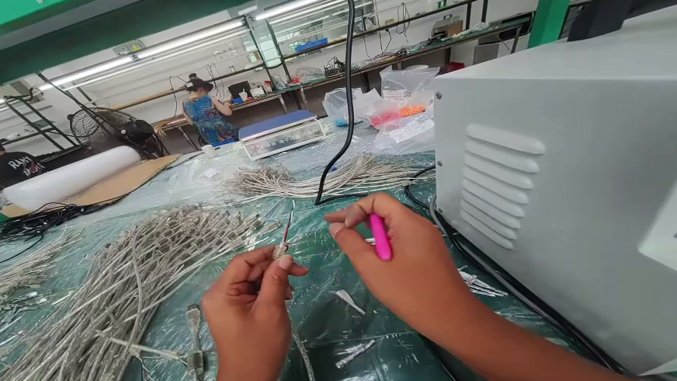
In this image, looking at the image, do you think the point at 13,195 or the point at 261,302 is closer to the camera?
the point at 261,302

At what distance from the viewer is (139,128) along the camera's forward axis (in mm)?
1227

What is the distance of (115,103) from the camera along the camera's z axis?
2802 millimetres

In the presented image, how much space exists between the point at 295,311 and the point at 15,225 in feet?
4.075

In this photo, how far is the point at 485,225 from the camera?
0.285 meters

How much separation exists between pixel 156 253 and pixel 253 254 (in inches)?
12.90

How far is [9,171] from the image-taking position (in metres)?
2.208

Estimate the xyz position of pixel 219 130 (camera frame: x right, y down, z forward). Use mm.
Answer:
(-1239, -823, 2423)

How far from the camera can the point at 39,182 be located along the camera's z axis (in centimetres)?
76.8

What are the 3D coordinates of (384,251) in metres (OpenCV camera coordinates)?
(0.029, 0.054, 0.169)

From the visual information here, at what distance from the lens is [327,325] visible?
0.260 m

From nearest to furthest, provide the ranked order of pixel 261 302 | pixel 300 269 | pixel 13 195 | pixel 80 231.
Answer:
pixel 261 302 → pixel 300 269 → pixel 80 231 → pixel 13 195

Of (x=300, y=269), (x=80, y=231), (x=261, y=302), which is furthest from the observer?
(x=80, y=231)

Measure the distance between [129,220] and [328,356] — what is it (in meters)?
0.727

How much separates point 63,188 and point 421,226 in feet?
4.272

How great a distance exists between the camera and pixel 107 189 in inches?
33.53

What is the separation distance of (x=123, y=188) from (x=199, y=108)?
5.847ft

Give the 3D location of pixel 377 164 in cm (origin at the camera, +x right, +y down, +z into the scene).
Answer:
(8.2, -7.7, 59.0)

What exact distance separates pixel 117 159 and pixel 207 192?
0.746m

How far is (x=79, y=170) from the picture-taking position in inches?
34.85

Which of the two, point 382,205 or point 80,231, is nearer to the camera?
point 382,205

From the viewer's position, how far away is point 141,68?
8.562 feet
